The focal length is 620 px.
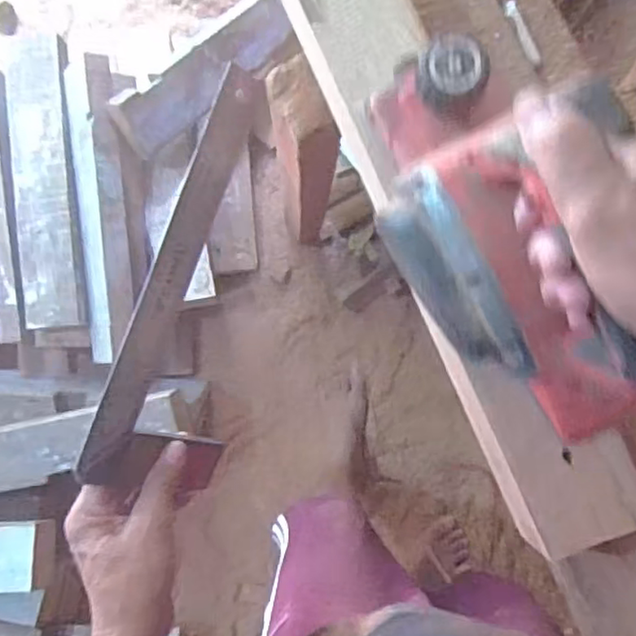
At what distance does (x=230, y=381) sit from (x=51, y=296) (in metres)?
0.377

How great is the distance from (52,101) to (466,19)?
0.850 m

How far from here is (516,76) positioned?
0.545 metres

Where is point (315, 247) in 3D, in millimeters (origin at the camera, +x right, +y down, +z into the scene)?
(-6, -137, 1236)

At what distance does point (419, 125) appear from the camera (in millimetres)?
399

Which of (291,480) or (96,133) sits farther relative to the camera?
(291,480)

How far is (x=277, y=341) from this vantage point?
125.8 centimetres

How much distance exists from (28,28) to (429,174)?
4.404 ft

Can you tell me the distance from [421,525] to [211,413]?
1.547ft

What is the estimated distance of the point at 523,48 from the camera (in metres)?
0.551

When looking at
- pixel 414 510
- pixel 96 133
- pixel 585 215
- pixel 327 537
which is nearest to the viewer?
pixel 585 215

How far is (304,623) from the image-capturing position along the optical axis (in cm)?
56.1

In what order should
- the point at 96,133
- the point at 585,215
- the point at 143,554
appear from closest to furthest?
1. the point at 585,215
2. the point at 143,554
3. the point at 96,133

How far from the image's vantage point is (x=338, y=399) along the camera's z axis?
4.048ft

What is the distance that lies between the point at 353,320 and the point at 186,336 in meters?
0.338

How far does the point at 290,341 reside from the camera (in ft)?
4.119

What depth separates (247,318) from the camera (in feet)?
4.131

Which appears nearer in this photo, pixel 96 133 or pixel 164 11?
pixel 96 133

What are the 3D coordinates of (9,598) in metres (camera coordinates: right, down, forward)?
(-0.546, 0.496, 1.066)

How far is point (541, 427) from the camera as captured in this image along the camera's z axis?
41.9 cm

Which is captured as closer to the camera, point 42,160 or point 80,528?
point 80,528

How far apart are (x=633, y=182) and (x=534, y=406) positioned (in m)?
0.197

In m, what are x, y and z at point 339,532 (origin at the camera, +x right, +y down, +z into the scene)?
(0.026, 0.260, 0.740)
